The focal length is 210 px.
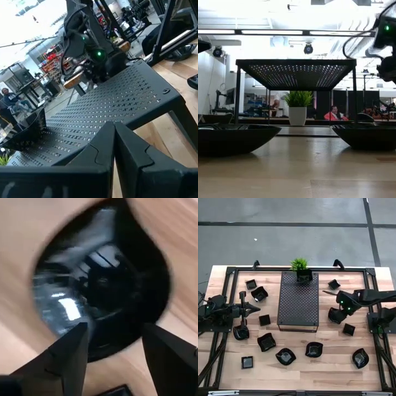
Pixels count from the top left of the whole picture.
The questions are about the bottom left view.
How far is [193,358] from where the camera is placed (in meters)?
0.066

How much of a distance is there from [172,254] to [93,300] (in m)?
0.061

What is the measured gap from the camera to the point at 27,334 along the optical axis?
17.8cm

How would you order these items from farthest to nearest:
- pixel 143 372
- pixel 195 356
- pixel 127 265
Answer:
1. pixel 143 372
2. pixel 127 265
3. pixel 195 356

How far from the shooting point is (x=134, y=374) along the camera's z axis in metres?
0.160

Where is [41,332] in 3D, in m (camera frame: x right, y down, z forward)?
(-0.049, 0.030, 0.174)

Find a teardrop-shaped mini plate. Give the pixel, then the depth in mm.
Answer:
[104,304], 136 mm

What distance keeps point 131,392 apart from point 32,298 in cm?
11.0

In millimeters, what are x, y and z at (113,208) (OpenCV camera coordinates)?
(9, -54, 126)

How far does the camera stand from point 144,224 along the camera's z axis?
0.137 m

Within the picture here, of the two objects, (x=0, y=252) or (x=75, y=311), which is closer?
(x=75, y=311)

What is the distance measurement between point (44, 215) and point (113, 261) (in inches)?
2.62

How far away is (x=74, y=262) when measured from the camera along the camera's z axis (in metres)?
0.134

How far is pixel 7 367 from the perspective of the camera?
19.1 cm

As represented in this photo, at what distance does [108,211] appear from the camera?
4.96 inches

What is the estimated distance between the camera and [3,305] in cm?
17.8

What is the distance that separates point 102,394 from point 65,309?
0.081 metres

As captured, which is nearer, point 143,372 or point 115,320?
point 115,320
